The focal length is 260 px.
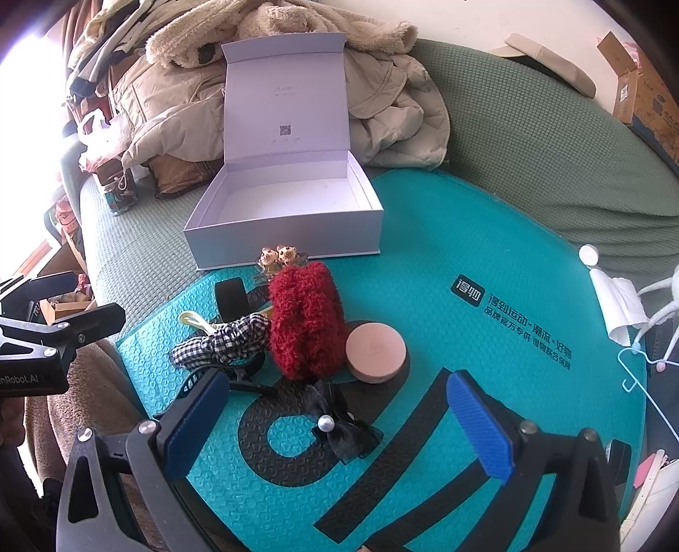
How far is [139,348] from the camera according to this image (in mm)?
211

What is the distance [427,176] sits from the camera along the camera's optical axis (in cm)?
47.5

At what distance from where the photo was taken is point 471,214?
0.39 metres

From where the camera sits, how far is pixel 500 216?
0.40 meters

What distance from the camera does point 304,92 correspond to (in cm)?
36.4

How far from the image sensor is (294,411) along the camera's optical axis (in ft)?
0.63

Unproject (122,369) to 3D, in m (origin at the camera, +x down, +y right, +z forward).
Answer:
(0.081, -0.227, 0.197)

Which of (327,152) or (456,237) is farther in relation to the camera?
(327,152)

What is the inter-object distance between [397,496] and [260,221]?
0.915ft

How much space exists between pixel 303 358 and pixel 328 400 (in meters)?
0.03

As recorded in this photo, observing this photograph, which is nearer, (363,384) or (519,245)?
(363,384)

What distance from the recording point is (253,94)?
1.158 ft

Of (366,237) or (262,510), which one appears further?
(366,237)

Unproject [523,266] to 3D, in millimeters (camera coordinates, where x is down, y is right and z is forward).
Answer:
(-39, 275, 313)

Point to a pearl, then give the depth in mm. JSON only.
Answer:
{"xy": [325, 423], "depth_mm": 153}

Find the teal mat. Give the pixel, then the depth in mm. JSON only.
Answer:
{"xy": [488, 238], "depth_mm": 350}

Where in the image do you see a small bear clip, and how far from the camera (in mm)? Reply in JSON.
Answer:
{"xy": [279, 257], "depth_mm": 254}

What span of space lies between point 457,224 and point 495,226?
0.267 ft

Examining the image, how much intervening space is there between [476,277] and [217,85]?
0.59 m

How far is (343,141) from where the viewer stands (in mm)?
404
